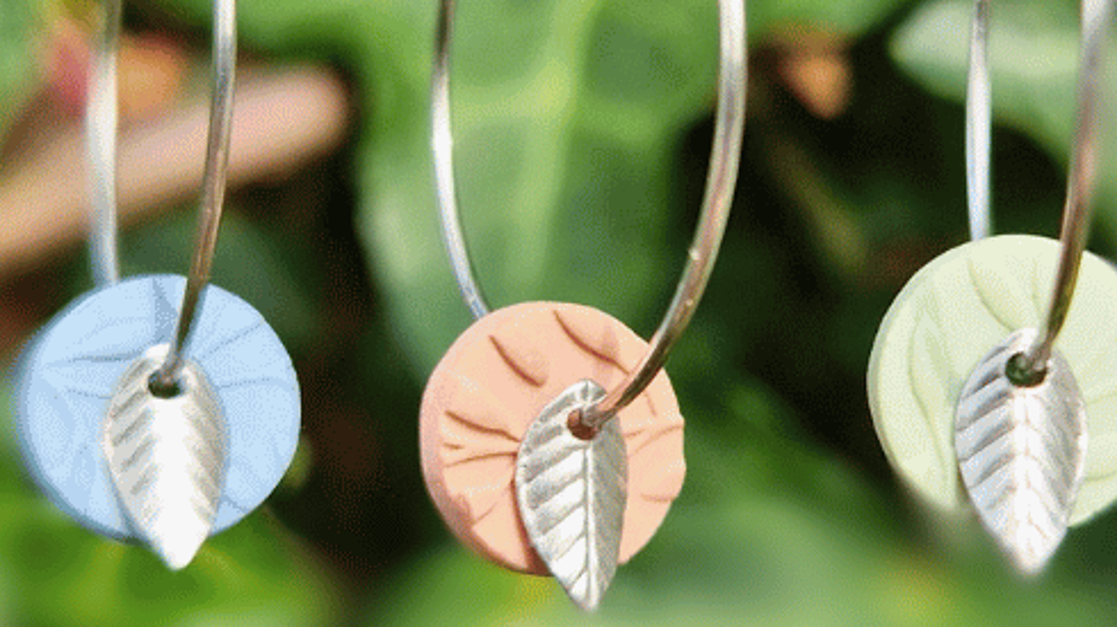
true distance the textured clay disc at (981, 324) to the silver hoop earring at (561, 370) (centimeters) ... 1.7
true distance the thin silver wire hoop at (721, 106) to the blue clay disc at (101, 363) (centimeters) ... 2.8
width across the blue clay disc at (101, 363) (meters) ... 0.012
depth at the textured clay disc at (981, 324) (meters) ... 0.145
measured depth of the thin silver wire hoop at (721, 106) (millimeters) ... 139
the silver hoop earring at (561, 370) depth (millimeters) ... 145
